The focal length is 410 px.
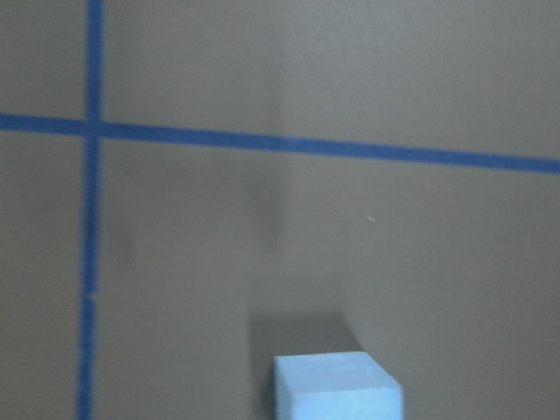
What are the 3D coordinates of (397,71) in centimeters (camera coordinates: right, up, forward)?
(7.7, 9.2, 26.7)

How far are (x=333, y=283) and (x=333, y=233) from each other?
0.106ft

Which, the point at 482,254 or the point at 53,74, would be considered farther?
the point at 482,254

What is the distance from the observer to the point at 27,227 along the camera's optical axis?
24.2 cm

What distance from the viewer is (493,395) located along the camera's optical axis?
275 mm

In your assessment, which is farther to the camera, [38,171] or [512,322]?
[512,322]

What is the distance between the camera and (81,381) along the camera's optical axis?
0.245 m

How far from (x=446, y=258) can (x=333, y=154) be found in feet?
0.337

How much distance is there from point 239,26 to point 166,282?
166mm

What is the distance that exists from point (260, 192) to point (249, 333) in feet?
0.295

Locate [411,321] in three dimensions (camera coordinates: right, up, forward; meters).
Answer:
(0.087, -0.073, 0.268)

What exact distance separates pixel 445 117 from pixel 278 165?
0.384 feet

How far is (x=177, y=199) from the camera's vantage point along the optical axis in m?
0.251

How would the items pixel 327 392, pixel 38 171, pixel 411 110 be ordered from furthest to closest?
1. pixel 411 110
2. pixel 38 171
3. pixel 327 392

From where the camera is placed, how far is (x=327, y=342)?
0.860 feet

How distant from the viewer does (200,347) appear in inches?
9.97

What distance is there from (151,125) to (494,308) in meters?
0.255

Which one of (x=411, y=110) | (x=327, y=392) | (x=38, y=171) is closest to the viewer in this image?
(x=327, y=392)

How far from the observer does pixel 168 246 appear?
25.1 centimetres

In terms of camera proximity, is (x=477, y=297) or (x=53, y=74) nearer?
(x=53, y=74)

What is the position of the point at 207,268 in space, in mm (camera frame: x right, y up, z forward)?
(-45, -35, 253)

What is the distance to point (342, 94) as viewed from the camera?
0.863ft

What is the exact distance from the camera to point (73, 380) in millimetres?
245
